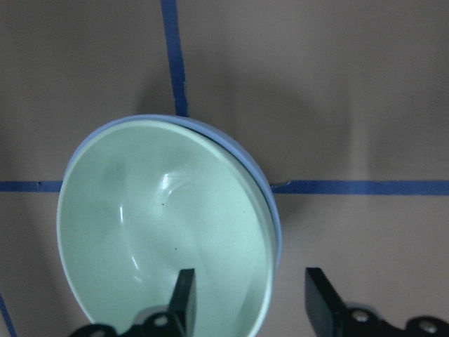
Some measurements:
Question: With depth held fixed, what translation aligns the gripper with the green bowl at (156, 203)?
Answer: left 59 mm, then up 27 mm

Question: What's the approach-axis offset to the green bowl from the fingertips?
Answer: 65 mm

